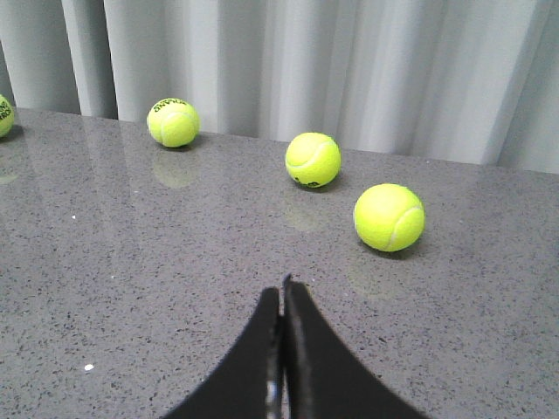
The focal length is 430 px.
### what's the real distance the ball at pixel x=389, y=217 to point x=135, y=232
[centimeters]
24.7 cm

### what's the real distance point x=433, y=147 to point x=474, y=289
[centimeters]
32.3 cm

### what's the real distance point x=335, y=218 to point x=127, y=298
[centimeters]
23.1 cm

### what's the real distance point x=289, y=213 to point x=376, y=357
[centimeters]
19.8 cm

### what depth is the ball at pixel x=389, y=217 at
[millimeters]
395 mm

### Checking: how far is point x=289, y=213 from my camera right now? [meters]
0.477 m

